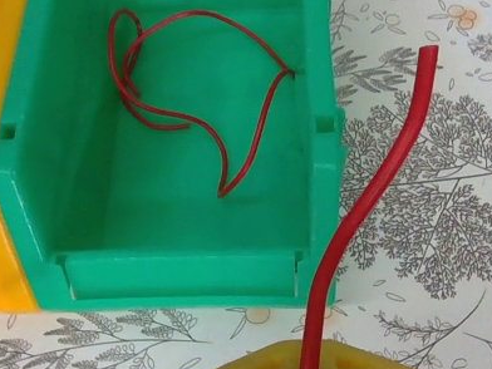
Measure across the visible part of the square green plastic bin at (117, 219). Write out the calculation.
Physical size ≈ 11.9 cm
Opposite edges: (6, 96), (333, 90)
Apparent size = √((333 − 6)² + (96 − 90)²) = 327 px
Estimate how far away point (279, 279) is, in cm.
19.3
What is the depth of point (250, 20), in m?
0.277
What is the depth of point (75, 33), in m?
0.213
